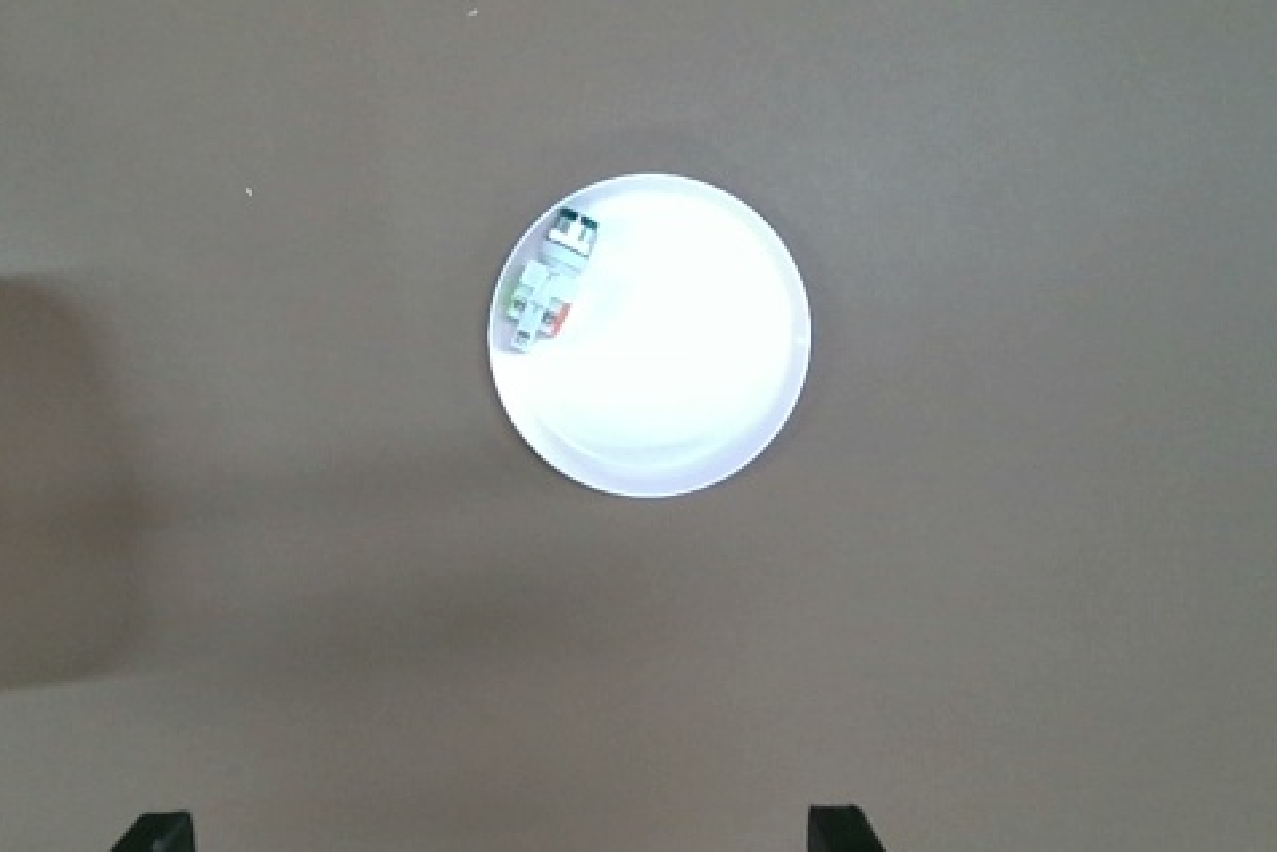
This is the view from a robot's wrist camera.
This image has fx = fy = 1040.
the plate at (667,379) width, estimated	184 mm
